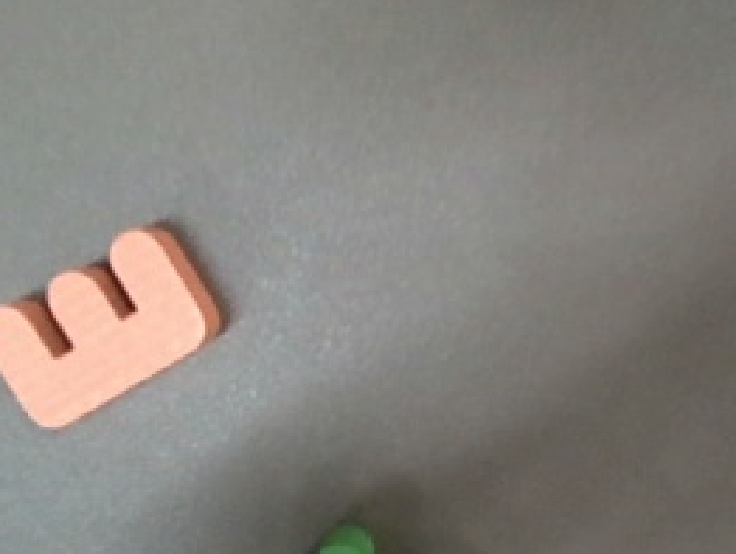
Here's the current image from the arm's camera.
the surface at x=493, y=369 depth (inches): 6.8
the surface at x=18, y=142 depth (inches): 7.1
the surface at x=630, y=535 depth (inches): 6.7
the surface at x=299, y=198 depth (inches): 6.8
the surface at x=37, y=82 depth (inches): 7.0
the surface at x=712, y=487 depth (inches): 6.6
